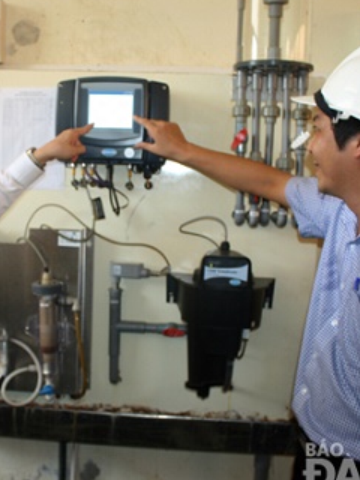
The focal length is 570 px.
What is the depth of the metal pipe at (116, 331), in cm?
193.9
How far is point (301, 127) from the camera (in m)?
1.826
